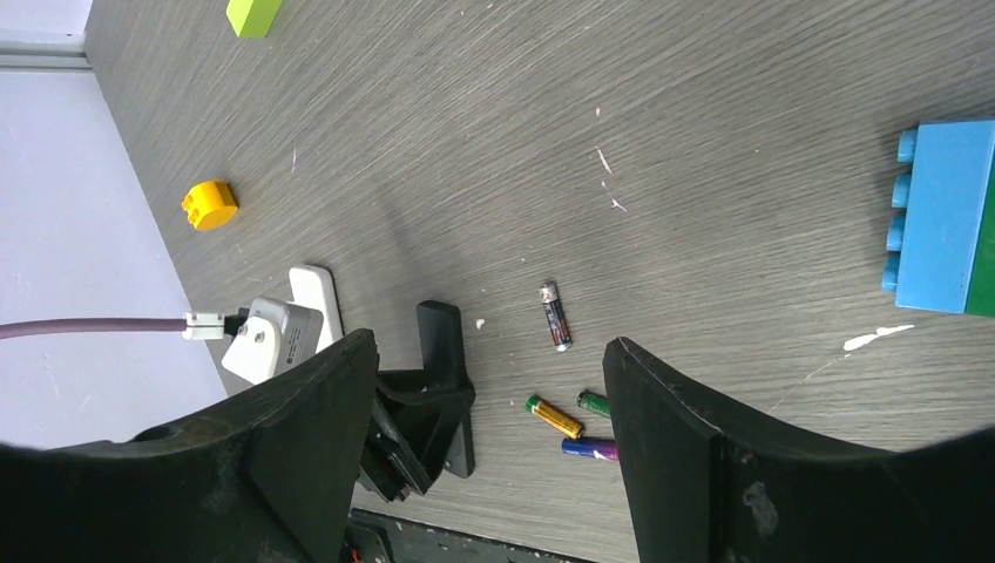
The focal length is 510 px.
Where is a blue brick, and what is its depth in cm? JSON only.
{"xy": [948, 149], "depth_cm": 16.2}
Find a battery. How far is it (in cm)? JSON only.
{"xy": [550, 296], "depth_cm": 31.4}
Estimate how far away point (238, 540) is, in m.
0.070
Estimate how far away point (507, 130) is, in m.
0.306
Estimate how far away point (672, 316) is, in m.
0.274
